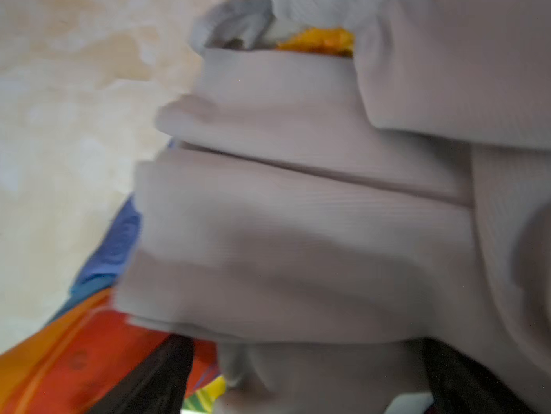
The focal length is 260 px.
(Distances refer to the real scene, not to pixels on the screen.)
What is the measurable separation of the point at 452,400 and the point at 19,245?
204mm

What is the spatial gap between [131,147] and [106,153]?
0.013 meters

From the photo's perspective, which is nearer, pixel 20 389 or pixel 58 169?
pixel 20 389

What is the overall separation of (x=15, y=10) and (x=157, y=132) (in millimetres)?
98

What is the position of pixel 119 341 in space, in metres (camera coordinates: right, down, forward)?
(-0.049, 0.040, 0.094)

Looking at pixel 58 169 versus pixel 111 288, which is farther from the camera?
pixel 58 169

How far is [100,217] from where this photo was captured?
0.509 ft

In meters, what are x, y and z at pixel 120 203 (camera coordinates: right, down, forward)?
(-0.082, -0.002, 0.155)

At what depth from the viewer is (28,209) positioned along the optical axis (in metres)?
0.157

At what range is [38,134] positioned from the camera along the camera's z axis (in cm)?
15.8

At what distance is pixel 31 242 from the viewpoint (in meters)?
0.157

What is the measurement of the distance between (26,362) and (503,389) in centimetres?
13.4

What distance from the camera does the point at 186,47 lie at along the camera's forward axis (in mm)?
154

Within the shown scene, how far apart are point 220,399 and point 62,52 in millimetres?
182

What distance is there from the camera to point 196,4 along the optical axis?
0.154 metres

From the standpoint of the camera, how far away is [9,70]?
0.524 ft

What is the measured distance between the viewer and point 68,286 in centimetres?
15.5

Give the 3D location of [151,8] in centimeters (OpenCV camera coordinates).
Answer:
(-6.9, -10.5, 15.6)

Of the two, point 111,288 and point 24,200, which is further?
point 24,200

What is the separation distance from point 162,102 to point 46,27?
72 millimetres

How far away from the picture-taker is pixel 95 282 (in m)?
0.113
